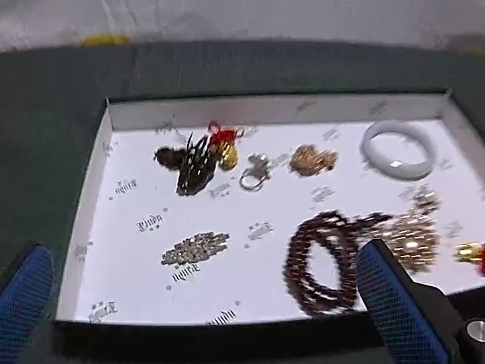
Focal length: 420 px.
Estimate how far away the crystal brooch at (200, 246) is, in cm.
28.4
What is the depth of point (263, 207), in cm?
29.6
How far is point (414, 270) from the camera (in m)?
0.243
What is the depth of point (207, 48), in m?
0.527
